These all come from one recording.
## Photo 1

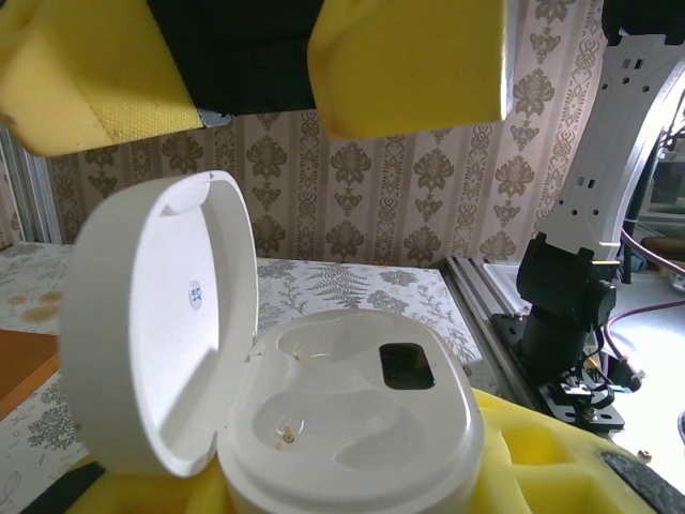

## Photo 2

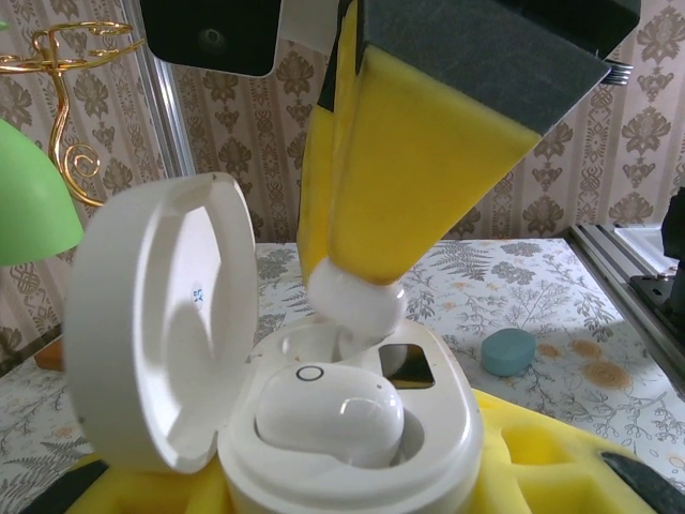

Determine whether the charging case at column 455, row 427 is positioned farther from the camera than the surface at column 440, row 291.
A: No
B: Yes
A
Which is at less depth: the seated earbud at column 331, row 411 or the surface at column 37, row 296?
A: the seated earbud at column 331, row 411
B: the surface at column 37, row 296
A
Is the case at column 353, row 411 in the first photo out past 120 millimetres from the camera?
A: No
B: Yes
A
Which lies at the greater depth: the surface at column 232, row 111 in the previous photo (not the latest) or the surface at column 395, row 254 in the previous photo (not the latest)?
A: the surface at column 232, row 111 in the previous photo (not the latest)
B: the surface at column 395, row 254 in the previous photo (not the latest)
B
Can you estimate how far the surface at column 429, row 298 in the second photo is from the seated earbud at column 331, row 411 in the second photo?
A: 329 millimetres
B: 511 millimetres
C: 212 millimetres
B
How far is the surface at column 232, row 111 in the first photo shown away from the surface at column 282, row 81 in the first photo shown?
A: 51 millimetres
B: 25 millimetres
B
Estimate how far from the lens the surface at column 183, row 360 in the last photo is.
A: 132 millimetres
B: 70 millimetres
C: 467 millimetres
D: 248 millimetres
B
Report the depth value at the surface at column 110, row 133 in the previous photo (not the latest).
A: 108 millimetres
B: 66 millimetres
A
